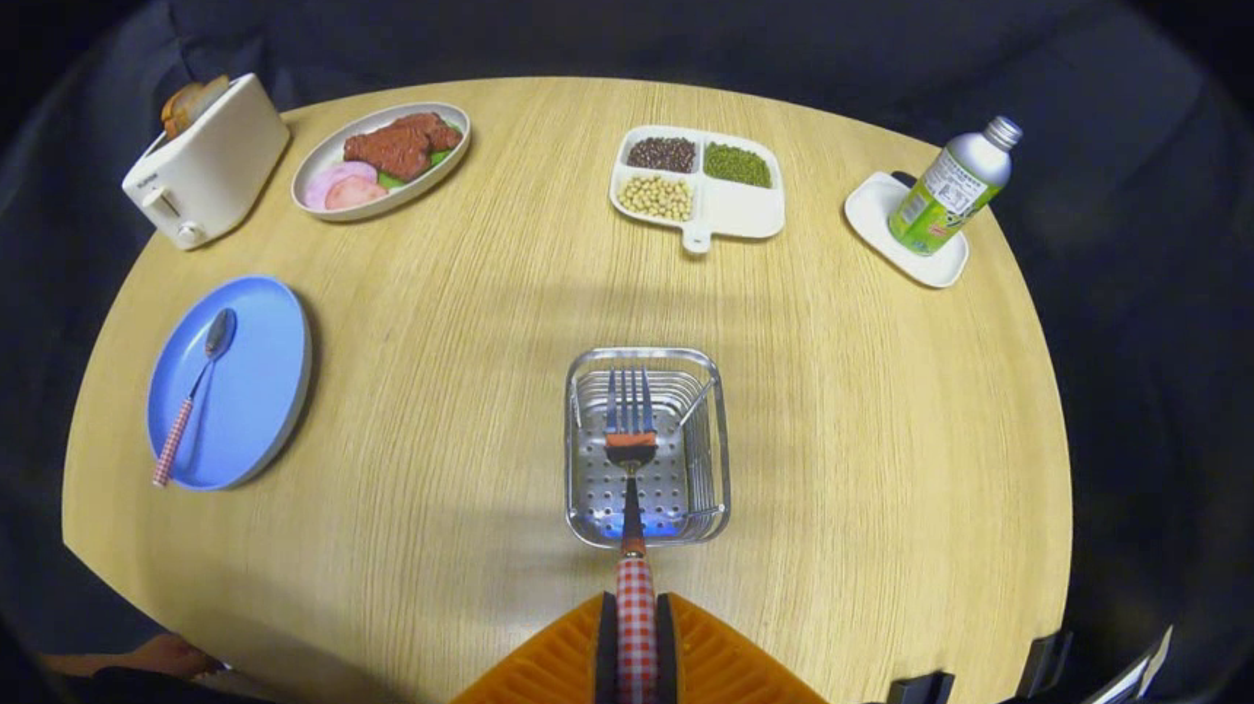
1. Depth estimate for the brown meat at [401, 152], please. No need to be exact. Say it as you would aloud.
thirty-seven centimetres
